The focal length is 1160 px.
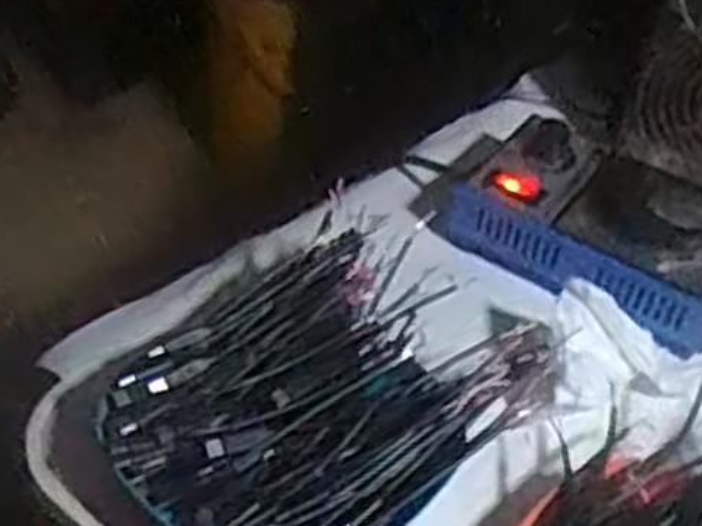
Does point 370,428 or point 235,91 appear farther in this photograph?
point 235,91

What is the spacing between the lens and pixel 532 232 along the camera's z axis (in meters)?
0.601

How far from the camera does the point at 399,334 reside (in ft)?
1.733

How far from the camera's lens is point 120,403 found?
1.585ft

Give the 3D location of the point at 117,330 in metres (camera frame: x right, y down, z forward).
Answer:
(-0.113, 0.033, 0.562)

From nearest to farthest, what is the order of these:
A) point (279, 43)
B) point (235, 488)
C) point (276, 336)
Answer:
1. point (235, 488)
2. point (276, 336)
3. point (279, 43)

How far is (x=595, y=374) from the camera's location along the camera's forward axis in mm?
540

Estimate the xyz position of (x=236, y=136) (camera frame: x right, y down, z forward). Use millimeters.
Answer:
(-121, -133, 1236)

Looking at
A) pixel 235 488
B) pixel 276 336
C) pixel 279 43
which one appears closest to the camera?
pixel 235 488

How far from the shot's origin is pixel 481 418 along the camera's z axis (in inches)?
19.48

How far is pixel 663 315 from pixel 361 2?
629 mm

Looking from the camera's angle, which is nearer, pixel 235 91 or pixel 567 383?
pixel 567 383

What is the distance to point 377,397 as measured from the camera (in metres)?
0.502

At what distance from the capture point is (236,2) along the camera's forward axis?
109.9 centimetres

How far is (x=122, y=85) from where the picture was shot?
1.282m

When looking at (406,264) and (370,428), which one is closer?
(370,428)

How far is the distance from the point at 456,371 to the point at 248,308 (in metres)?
0.099

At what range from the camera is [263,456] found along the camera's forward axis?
0.477 metres

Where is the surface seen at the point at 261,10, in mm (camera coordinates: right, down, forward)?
(-85, -239, 1113)

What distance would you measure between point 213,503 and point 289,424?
0.162 feet

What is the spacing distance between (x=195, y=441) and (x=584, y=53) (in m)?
0.612

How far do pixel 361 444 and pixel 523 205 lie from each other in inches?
7.24

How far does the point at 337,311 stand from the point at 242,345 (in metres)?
0.047
